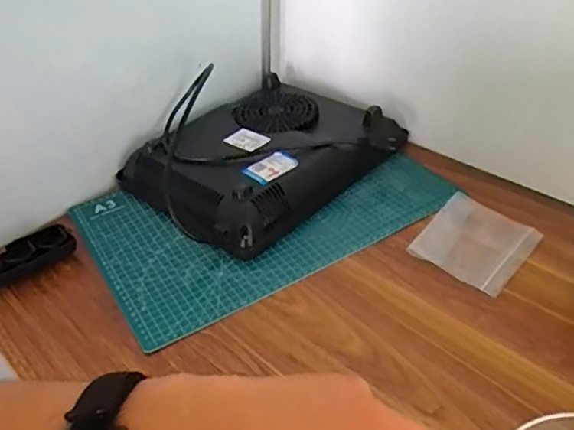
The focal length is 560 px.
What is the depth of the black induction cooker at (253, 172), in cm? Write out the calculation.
Endpoints: (117, 179), (407, 132)
Physical size: about 41.8 cm
Size in the image = sqrt((407 - 117)^2 + (179 - 132)^2) = 294 px
Depth = focal length * physical size / size in the image = 560 * 41.8 / 294 = 79.6 cm
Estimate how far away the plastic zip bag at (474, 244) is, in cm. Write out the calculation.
Endpoints: (431, 220), (520, 267)
Physical size: about 11.9 cm
Size in the image = sqrt((520 - 431)^2 + (267 - 220)^2) = 101 px
Depth = focal length * physical size / size in the image = 560 * 11.9 / 101 = 66.0 cm
